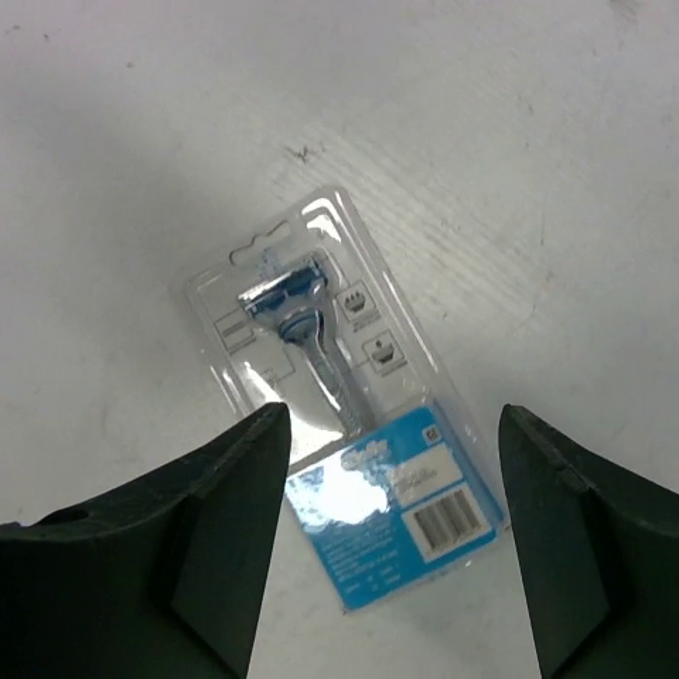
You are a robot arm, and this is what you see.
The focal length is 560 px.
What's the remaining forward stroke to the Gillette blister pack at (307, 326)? 10.4 centimetres
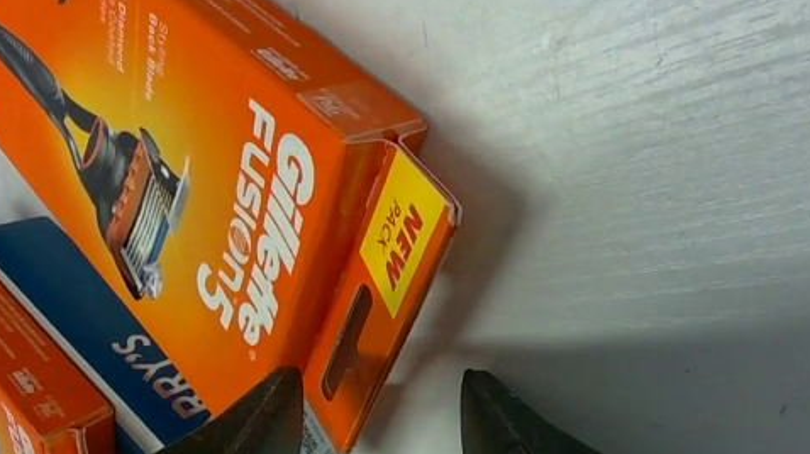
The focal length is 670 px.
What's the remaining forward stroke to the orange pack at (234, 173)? 3.7 centimetres
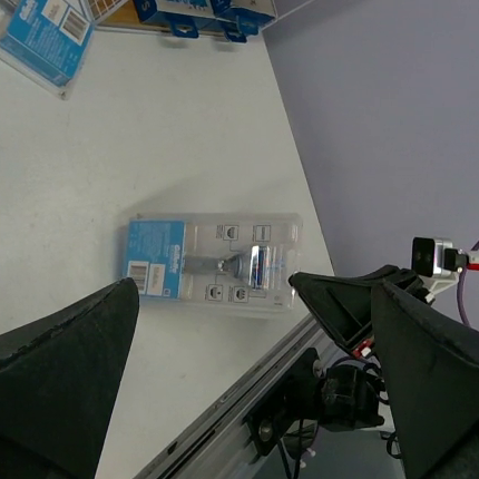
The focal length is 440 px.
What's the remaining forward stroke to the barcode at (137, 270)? 18.4 centimetres
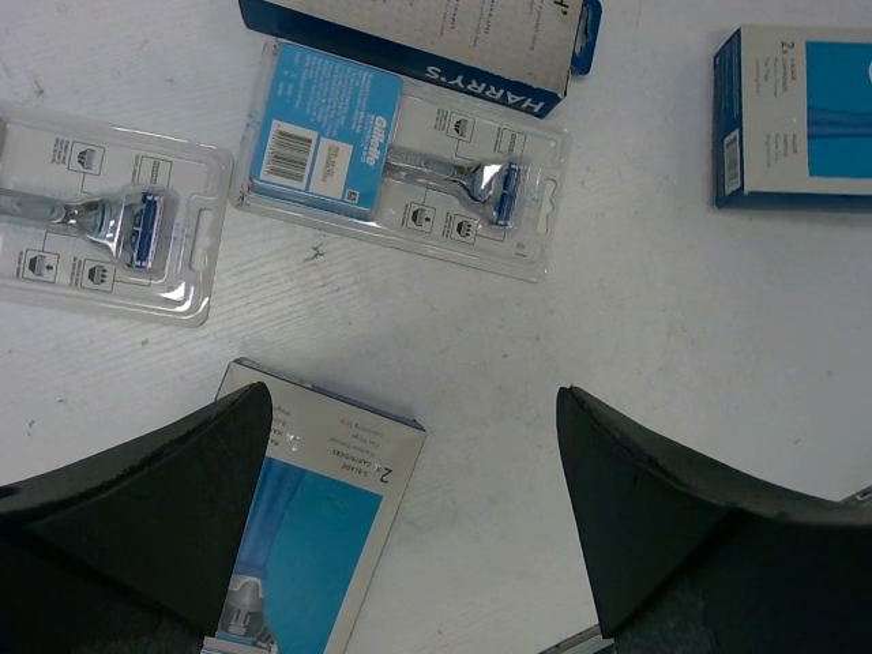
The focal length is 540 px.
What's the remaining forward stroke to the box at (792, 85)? 26.2 centimetres
